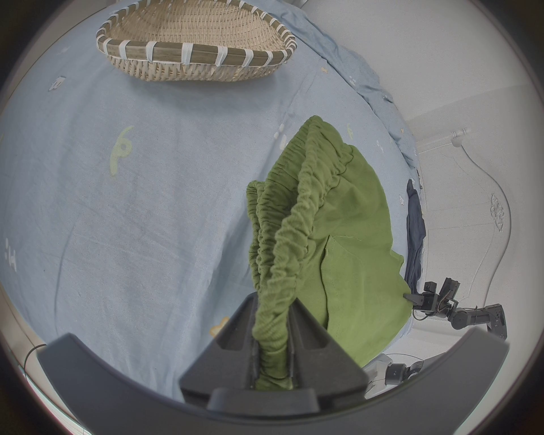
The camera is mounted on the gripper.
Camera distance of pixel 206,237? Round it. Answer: 13 cm
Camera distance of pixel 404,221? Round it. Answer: 45 cm
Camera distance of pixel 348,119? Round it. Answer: 31 cm
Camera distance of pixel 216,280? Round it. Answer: 13 cm
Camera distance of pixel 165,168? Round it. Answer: 12 cm
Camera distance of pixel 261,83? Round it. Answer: 18 cm
